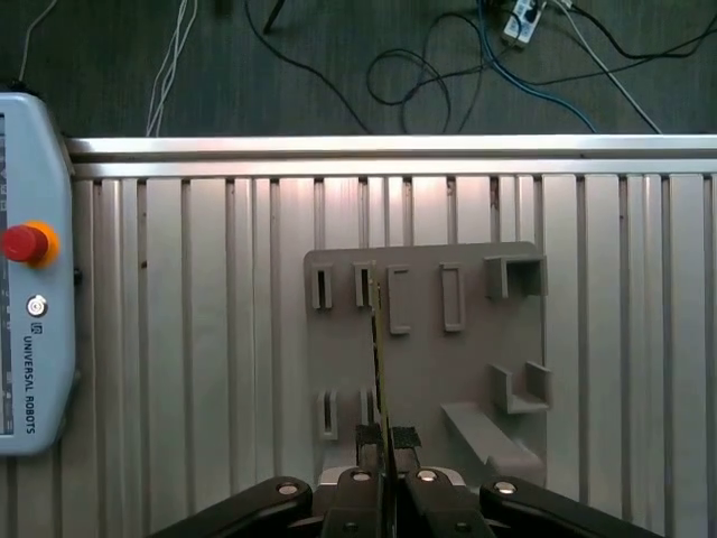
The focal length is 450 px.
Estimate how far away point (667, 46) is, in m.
1.275
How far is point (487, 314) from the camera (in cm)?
39.4
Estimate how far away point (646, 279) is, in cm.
40.4
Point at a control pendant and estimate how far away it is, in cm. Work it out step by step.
Pixel: (34, 371)
Endpoints: (38, 98), (38, 453)
Apparent size = 453 - 98 = 355 px
Physical size: about 29.0 cm
Distance = focal length * physical size / apparent size = 450 * 29.0 / 355 = 36.8 cm
